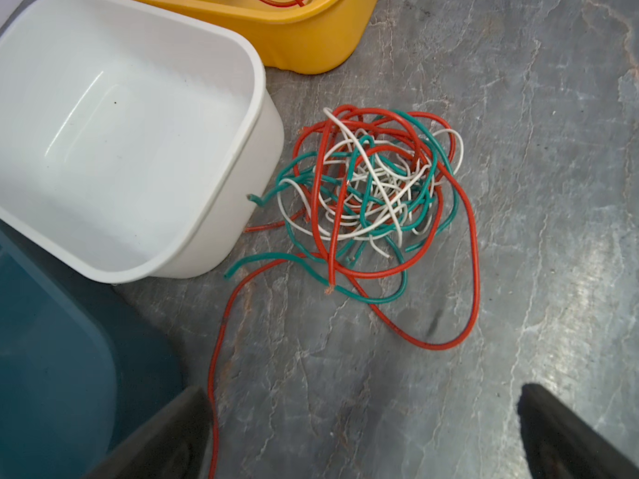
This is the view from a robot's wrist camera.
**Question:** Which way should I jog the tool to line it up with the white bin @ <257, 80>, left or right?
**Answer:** left

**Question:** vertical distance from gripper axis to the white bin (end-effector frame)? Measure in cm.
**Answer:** 7.8 centimetres up

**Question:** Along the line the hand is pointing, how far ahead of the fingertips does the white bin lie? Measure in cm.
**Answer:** 14.3 centimetres

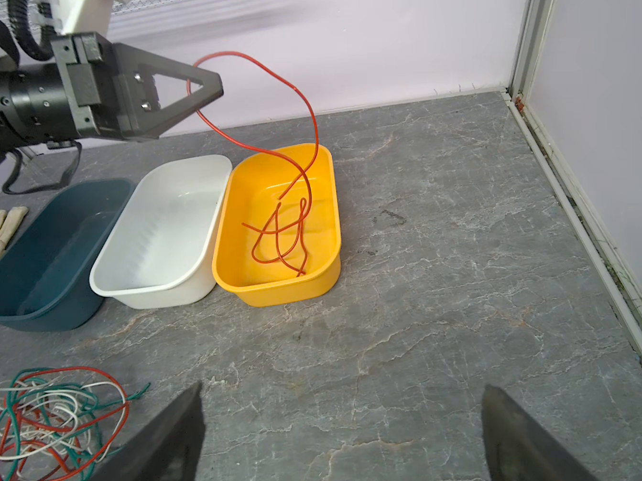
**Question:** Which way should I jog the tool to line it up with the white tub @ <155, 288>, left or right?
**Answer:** left

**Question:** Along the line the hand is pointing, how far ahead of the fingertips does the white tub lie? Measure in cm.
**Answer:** 25.5 centimetres

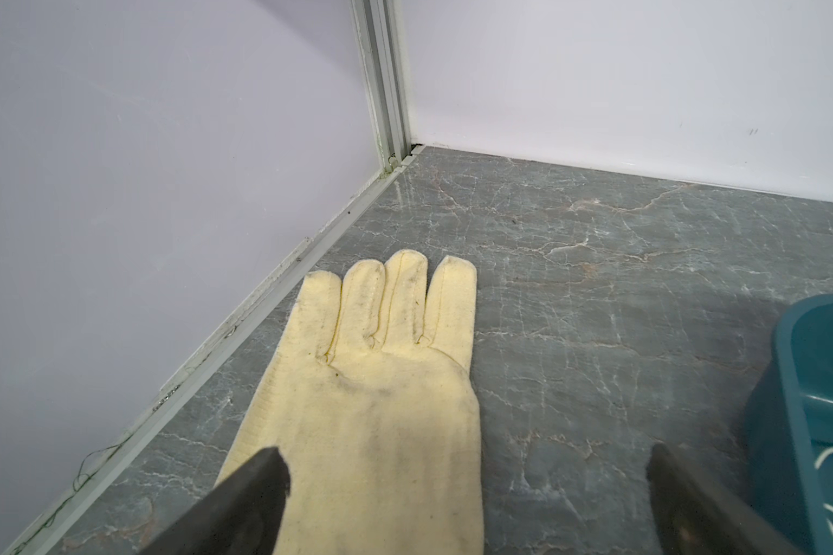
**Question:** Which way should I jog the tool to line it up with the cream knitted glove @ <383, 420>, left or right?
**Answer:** left

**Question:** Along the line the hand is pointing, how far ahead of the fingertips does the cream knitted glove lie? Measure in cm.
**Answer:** 8.4 centimetres

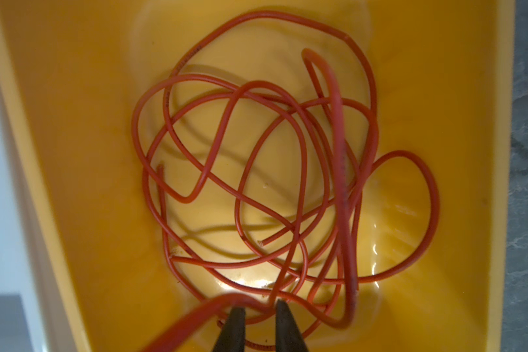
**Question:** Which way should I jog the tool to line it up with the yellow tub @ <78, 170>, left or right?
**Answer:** left

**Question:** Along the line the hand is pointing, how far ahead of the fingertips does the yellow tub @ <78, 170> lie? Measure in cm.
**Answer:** 2.2 centimetres

